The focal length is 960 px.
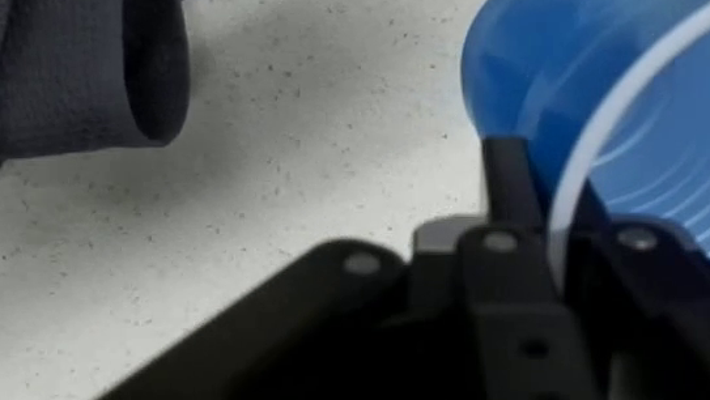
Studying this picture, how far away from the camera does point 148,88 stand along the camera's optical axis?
0.37 m

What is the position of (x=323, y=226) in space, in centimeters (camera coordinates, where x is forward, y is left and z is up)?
(47.7, 1.6, -1.3)

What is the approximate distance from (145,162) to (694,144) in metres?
0.27

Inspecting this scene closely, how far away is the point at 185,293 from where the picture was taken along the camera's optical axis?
48.3 centimetres

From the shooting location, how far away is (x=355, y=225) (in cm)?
48.1

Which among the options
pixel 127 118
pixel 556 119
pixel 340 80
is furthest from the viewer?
pixel 340 80

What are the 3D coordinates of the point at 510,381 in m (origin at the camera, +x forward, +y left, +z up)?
(0.095, -0.015, -0.017)

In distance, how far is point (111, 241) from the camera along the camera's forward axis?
0.46 m

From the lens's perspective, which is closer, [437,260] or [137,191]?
[437,260]

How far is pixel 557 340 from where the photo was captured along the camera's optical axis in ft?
0.33

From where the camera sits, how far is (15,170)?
1.378 feet

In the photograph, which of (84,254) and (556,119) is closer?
(556,119)

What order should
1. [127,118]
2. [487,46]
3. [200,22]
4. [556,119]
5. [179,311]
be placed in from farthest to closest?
[179,311] → [200,22] → [127,118] → [487,46] → [556,119]

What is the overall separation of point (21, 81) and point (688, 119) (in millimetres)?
233

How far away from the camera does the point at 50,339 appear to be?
1.585ft

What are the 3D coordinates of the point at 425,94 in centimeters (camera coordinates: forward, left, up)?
(44.4, -3.3, 4.9)

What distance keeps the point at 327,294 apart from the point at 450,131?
0.35m

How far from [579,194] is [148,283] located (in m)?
0.36

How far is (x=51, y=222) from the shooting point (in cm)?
44.3

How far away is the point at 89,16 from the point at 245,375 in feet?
0.85

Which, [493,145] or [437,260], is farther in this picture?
[493,145]

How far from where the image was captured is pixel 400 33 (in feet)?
1.39

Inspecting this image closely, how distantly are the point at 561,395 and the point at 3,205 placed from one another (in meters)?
0.38
